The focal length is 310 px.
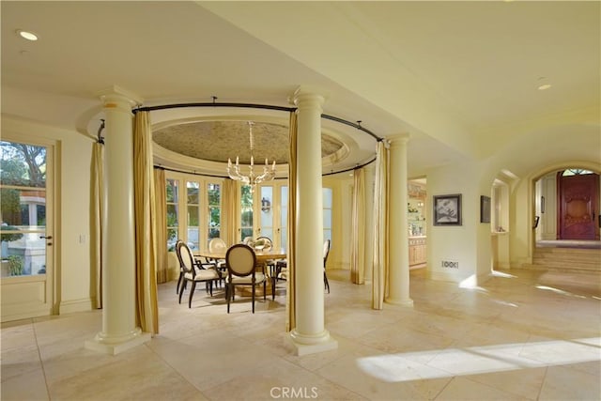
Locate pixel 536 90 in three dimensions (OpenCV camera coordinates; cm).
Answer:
(323, -150, 425)

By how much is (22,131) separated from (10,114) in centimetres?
44

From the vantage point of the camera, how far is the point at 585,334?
11.2 ft

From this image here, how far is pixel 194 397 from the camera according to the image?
2.18m

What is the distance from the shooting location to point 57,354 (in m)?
2.91

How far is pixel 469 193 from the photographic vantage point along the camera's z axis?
6.11 meters

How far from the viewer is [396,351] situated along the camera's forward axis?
2.95m

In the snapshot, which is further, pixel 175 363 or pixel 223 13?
pixel 175 363

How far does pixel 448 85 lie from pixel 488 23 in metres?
1.37

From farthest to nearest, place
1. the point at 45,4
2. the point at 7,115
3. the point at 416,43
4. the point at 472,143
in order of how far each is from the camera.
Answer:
the point at 472,143 → the point at 7,115 → the point at 416,43 → the point at 45,4

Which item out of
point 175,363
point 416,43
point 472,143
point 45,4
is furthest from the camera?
point 472,143

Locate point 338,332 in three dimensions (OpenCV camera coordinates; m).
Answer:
(0.43, 1.48, 3.47)

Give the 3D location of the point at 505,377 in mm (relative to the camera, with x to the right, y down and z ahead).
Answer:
(1627, 1408, 2461)

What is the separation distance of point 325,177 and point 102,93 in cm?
574

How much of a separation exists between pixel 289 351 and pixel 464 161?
5.08 m

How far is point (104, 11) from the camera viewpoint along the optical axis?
1.86 metres

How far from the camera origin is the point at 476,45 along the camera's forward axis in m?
3.19

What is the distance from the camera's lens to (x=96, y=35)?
2080mm

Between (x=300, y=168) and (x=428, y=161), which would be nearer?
(x=300, y=168)

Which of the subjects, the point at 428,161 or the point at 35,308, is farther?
the point at 428,161

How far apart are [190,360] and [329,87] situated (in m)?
2.77

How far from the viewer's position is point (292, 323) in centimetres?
326

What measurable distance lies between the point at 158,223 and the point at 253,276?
3.34 m
